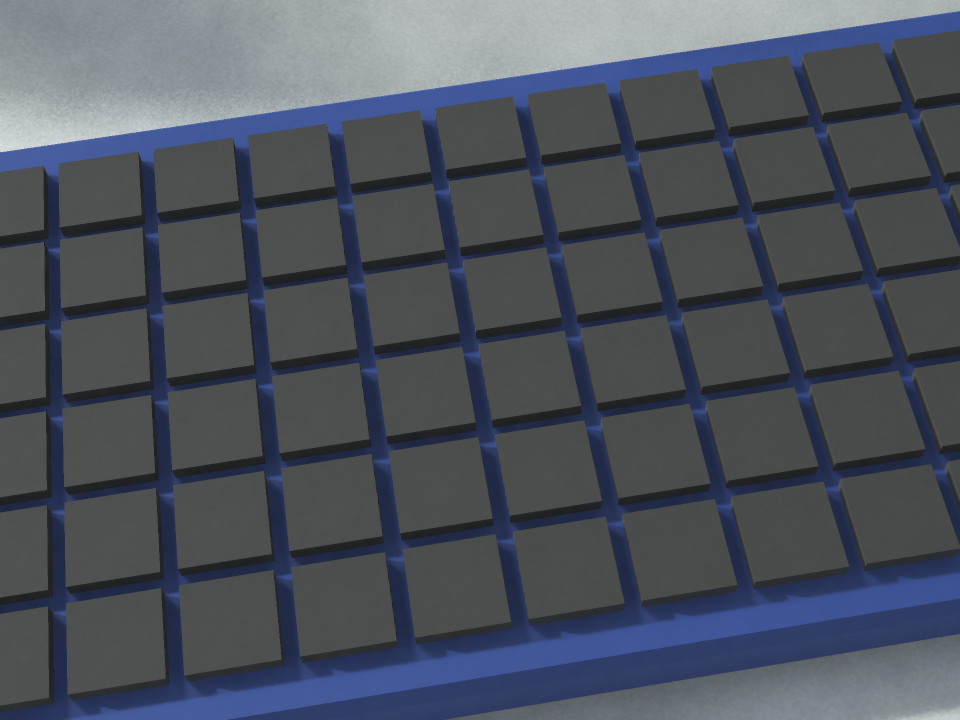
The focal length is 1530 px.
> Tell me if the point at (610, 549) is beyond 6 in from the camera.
yes
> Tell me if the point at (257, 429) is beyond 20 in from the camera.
no
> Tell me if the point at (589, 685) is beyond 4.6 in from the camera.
yes
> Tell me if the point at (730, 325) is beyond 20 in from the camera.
no
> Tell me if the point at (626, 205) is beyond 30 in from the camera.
no
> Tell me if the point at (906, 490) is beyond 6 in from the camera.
yes
